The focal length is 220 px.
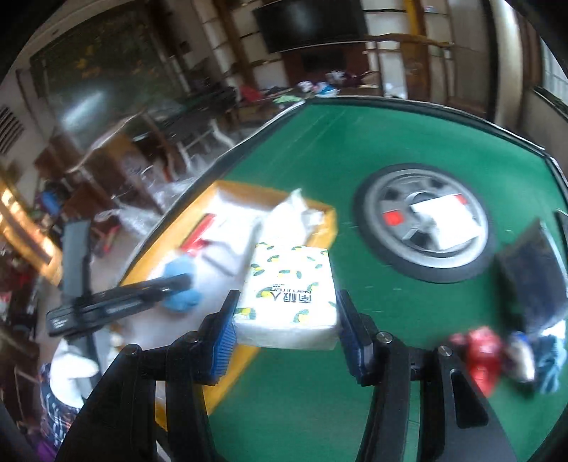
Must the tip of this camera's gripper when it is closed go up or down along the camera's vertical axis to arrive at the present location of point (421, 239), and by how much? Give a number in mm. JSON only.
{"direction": "up", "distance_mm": 38}

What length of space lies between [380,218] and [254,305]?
0.723ft

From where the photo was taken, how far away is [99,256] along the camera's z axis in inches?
72.52

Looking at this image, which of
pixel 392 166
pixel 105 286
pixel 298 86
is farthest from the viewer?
pixel 298 86

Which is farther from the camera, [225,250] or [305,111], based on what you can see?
[305,111]

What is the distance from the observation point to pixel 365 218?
27.0cm

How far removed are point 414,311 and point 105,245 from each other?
9.052 feet

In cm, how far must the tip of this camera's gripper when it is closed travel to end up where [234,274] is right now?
14.3

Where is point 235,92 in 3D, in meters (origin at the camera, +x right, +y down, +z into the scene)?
(-0.458, -1.359, 1.637)

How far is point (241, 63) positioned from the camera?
83.49 inches

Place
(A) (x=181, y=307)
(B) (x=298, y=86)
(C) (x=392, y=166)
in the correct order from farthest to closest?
(B) (x=298, y=86), (C) (x=392, y=166), (A) (x=181, y=307)

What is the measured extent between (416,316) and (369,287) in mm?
60

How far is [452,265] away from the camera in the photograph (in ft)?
0.641

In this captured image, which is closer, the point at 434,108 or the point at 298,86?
the point at 434,108

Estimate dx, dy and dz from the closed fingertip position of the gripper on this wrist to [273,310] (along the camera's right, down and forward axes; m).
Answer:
(-0.007, -0.003, -0.026)

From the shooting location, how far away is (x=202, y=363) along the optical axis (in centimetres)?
6.5

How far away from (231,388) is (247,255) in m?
0.155

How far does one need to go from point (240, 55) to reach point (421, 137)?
2.868m

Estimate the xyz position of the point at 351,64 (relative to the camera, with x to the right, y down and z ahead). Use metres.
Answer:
(0.688, -1.817, 1.638)

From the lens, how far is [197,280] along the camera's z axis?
0.273 meters

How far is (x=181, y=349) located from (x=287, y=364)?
0.149 metres

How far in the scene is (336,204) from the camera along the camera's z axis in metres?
0.299

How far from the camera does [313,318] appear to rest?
10.2cm

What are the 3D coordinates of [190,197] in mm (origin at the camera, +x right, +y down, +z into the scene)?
(-193, -88, 407)

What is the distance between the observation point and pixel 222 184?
34.3cm

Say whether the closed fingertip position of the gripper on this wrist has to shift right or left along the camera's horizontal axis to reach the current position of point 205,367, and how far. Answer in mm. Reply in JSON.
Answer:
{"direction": "left", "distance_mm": 29}
